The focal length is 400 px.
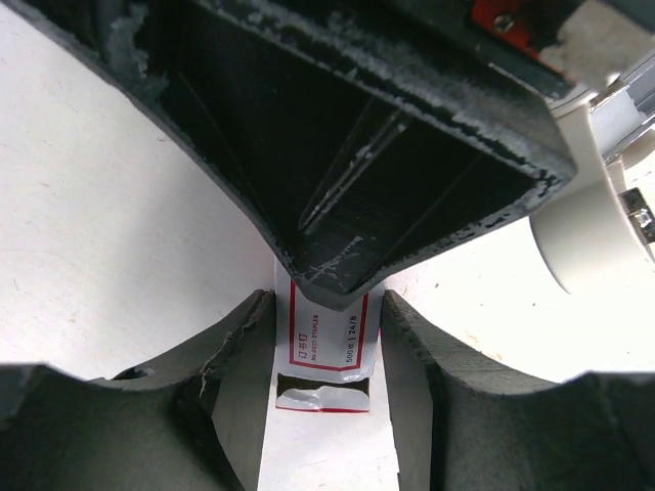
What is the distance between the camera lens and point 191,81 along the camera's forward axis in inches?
2.63

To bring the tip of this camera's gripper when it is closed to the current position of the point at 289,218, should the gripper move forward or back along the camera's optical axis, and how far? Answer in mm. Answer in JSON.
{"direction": "back", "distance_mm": 61}

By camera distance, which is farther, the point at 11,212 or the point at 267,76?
the point at 11,212

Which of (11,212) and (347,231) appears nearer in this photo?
(347,231)

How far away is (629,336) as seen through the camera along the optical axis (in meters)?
0.156

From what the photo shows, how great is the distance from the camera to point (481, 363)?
81 millimetres

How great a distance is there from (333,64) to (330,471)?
0.591 ft

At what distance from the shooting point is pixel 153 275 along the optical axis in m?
0.150

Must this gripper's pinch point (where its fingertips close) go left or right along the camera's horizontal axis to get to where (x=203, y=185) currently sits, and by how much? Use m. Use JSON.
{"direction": "left", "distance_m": 0.043}

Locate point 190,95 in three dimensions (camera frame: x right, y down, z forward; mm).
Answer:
(-23, -26, 68)

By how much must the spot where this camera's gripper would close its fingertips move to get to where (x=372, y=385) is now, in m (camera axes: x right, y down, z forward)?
(0.018, 0.038, 0.015)

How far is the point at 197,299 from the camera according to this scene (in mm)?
153

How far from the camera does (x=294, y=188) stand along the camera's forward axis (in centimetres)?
8.0

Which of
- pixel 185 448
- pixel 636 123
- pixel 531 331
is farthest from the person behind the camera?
pixel 531 331

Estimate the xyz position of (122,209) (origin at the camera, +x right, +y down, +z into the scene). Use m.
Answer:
(-0.073, -0.014, 0.141)

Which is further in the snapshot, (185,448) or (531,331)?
(531,331)

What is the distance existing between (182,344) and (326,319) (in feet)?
0.193

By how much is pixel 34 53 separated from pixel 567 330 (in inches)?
8.28

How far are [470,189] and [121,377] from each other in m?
0.067

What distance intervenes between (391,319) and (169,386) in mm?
74

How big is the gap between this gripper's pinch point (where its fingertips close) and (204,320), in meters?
0.050

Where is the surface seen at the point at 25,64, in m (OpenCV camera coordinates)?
(-0.096, -0.059, 0.126)

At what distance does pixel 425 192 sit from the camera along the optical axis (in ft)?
0.223

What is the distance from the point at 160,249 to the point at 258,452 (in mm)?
79

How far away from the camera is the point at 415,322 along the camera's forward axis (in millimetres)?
108

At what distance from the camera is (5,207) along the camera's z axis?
0.142 meters

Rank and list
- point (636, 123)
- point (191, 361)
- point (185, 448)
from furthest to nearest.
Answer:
point (636, 123) > point (191, 361) > point (185, 448)
